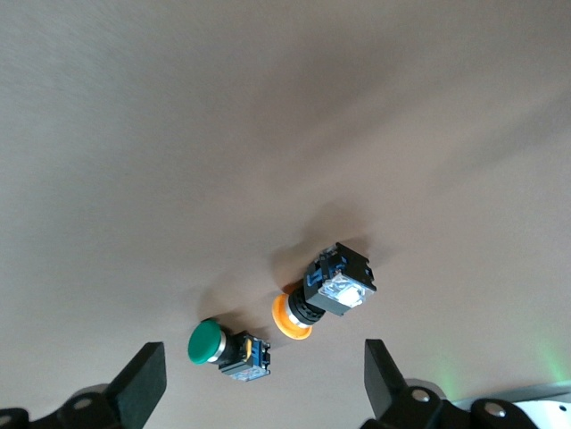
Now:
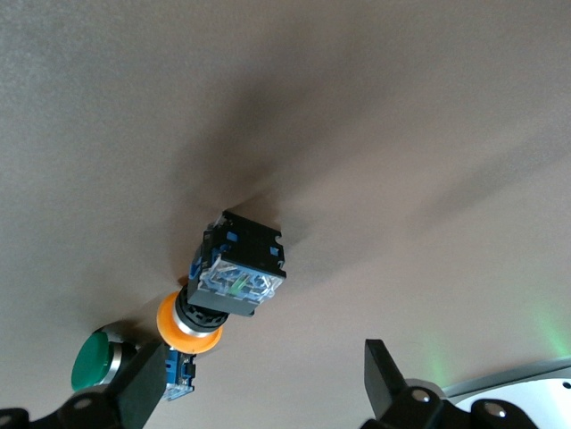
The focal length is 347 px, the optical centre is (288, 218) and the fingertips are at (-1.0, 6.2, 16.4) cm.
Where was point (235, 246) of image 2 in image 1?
[346, 266]
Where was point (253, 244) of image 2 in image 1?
[356, 266]
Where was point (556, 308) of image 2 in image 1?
[555, 336]
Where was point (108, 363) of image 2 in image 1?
[218, 344]
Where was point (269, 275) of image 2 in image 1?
[366, 288]
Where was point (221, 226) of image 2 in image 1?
[335, 252]
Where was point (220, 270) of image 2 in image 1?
[337, 281]
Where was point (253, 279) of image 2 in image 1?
[354, 290]
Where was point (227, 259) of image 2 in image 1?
[345, 274]
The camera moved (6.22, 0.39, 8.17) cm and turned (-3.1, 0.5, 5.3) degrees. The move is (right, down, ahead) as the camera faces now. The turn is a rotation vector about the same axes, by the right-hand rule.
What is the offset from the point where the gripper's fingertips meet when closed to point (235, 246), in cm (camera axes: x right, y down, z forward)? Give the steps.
Same point in image 1: (346, 266)
Lens distortion: small
Without the rotation = (346, 266) rotated by (3.1, -0.5, -5.3) degrees = (346, 242)
Parallax in x = 346 − 235 = 111 px
Pixels from centre = 346 − 288 = 58 px
Depth = (focal length × move right − pixels from centre × move ahead) ÷ parallax = (347 × 6.22 − 58 × 8.17) ÷ 111 = (2158.34 − 473.86) ÷ 111 = 1684.48 ÷ 111 = 15.2 cm
Right of the camera = (x − centre x) × depth ÷ focal length = (235 − 288) × 15.2 ÷ 347 = -2.3 cm
Down from the camera = (y − centre y) × depth ÷ focal length = (246 − 218) × 15.2 ÷ 347 = 1.2 cm
From the fingertips = (right, down, depth) − fingertips = (-2.3, 1.2, 15.2) − (-1.0, 6.2, 16.4) = (-1.3, -5.0, -1.2) cm
Would the fingertips close on that exact spot? no
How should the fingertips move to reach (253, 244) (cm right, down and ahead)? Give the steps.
Same point in image 1: (356, 266)
Lens distortion: small
Without the rotation = (356, 266) rotated by (3.1, -0.5, -5.3) degrees = (356, 241)
Parallax in x = 356 − 253 = 103 px
Pixels from centre = 356 − 288 = 68 px
Depth = (focal length × move right − pixels from centre × move ahead) ÷ parallax = (347 × 6.22 − 68 × 8.17) ÷ 103 = (2158.34 − 555.56) ÷ 103 = 1602.78 ÷ 103 = 15.6 cm
Right of the camera = (x − centre x) × depth ÷ focal length = (253 − 288) × 15.6 ÷ 347 = -1.6 cm
Down from the camera = (y − centre y) × depth ÷ focal length = (244 − 218) × 15.6 ÷ 347 = 1.2 cm
From the fingertips = (right, down, depth) − fingertips = (-1.6, 1.2, 15.6) − (-1.0, 6.2, 16.4) = (-0.6, -5.0, -0.8) cm
Would the fingertips close on that exact spot? no
